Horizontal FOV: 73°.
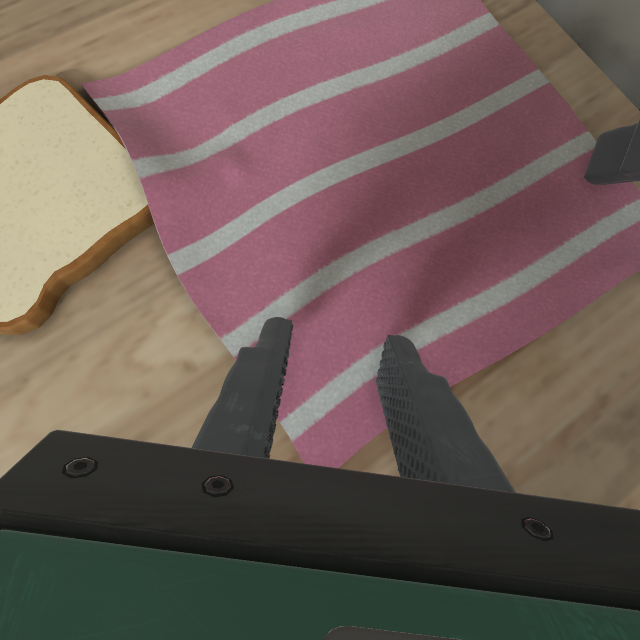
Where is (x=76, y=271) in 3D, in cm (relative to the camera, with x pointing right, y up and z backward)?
(-11.6, 2.3, -20.4)

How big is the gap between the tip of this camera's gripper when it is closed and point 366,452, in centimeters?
5.4

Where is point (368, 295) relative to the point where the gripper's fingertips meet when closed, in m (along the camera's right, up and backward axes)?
(0.018, 0.027, -0.036)

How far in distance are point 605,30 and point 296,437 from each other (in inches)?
13.73

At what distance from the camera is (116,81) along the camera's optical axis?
23.8 centimetres

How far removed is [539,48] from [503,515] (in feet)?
1.003

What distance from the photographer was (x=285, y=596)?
0.049 metres

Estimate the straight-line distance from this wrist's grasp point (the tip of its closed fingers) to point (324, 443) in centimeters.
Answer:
4.7

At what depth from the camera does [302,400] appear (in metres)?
0.206

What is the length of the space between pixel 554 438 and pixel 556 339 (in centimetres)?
5.1

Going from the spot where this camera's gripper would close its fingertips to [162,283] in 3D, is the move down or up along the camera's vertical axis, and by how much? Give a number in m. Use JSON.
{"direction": "up", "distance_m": 0.032}

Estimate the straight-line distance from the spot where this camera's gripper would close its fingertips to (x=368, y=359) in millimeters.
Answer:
34

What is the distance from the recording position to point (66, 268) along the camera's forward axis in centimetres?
20.0

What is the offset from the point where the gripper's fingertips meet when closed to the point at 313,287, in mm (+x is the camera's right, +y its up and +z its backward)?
(-10, 31, -35)

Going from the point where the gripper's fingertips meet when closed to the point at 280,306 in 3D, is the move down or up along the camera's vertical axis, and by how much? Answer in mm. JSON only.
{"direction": "up", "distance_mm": 21}

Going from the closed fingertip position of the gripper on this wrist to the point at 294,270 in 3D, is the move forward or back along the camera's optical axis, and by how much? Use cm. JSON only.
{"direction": "forward", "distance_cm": 3.6}

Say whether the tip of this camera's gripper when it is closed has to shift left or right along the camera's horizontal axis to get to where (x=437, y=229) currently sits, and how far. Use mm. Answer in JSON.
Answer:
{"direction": "right", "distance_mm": 57}

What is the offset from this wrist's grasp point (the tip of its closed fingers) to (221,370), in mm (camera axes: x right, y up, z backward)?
(-54, -10, -22)

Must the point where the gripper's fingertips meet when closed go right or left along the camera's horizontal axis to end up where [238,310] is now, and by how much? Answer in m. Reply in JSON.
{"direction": "left", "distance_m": 0.047}

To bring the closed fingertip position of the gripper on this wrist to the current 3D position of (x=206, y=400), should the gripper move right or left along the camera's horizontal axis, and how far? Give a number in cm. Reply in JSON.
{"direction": "left", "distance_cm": 6.1}
